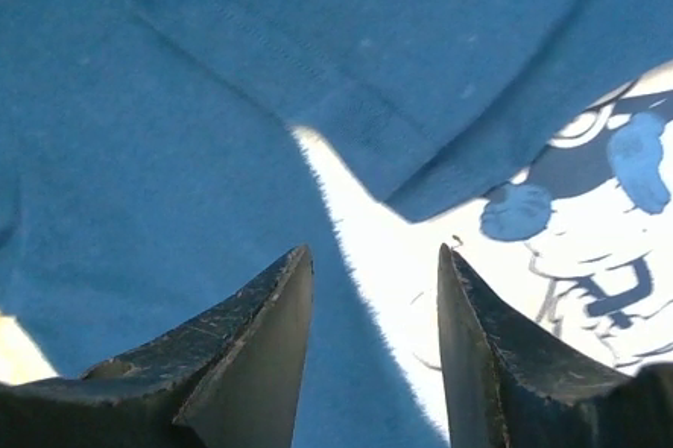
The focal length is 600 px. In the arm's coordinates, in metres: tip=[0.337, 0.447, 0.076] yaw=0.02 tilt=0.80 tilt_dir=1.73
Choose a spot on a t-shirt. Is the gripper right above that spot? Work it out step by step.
T-shirt: at (146, 5)
Where the gripper would land: (401, 230)
Gap right in the picture: about -0.088 m
Gap up in the picture: about 0.076 m
Picture right, in the arm's axes = (cos(yaw), sin(yaw)) = (cos(0.02), sin(0.02)) = (1.000, 0.020)
Picture up, in the arm's axes = (-sin(yaw), cos(yaw)) = (-0.020, 1.000)
Move = gap right * picture right + gap up * picture up = -0.088 * (1.000, 0.020) + 0.076 * (-0.020, 1.000) = (-0.090, 0.074) m
Target = tip + move = (0.337, 0.447) + (-0.090, 0.074) = (0.247, 0.521) m
Distance to move = sqrt((-0.090)^2 + 0.074^2) = 0.117 m
Lined up (within 0.02 m)? 0.117 >= 0.02, so no
